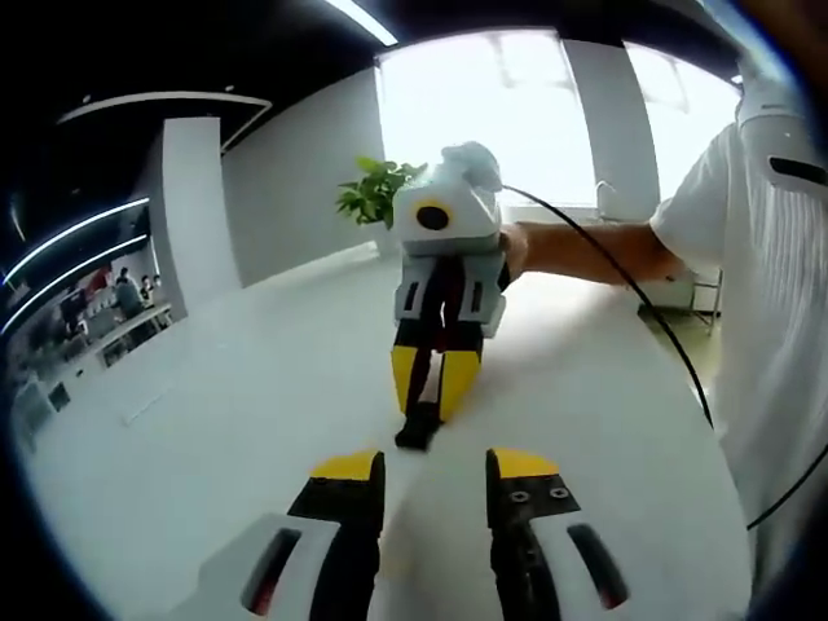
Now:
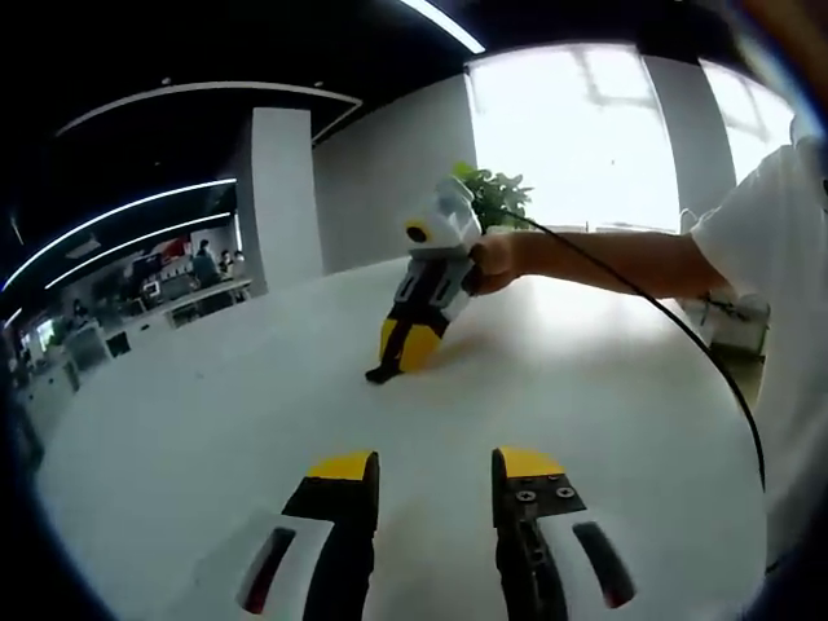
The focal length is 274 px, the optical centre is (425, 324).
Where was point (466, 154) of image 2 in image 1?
[373, 149]
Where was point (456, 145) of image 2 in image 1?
[363, 140]
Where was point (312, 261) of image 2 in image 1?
[228, 277]
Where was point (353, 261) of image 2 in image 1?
[268, 271]
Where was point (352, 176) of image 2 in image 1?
[261, 182]
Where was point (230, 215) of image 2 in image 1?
[147, 237]
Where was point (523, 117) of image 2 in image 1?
[432, 106]
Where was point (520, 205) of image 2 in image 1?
hidden
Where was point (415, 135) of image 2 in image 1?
[323, 133]
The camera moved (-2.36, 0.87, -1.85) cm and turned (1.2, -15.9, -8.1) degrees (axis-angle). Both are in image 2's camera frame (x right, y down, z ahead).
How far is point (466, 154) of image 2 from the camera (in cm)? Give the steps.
In image 1: (373, 149)
Lens distortion: too large to triangulate
Depth by eye: about 187.5 cm
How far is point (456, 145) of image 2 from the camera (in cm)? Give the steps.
In image 1: (363, 140)
Lens distortion: too large to triangulate
Depth by eye: about 187.6 cm
